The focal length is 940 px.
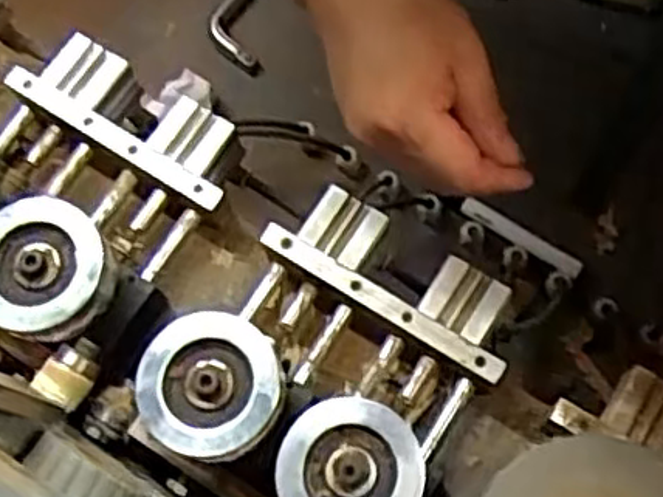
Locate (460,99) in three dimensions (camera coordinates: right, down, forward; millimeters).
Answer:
(65, -74, 465)

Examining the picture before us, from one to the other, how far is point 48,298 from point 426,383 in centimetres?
22.2

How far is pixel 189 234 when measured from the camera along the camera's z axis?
59.5 centimetres

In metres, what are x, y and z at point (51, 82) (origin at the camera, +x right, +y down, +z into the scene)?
(-0.179, -0.106, 0.610)

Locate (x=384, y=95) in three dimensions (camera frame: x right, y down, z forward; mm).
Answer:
(26, -74, 449)

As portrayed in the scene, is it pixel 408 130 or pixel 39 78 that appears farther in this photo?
pixel 39 78

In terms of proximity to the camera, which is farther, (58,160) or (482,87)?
(58,160)

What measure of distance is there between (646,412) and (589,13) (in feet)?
1.387

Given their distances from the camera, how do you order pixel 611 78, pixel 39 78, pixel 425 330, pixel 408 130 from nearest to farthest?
pixel 408 130 → pixel 425 330 → pixel 39 78 → pixel 611 78

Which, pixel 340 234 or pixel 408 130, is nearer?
pixel 408 130

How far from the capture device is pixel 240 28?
815 mm

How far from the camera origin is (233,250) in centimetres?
60.7

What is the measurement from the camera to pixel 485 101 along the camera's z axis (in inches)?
18.50

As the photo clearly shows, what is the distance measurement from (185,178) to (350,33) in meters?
0.175

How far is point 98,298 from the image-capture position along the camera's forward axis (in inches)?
20.17

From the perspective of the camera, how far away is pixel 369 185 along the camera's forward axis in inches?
29.61

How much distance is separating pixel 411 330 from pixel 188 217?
0.522 feet

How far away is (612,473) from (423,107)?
201 mm

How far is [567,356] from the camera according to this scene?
2.362 ft

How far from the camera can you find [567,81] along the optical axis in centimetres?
79.9

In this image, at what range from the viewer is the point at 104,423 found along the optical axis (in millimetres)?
555

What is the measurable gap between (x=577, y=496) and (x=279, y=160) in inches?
16.10

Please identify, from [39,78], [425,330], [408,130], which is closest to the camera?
[408,130]
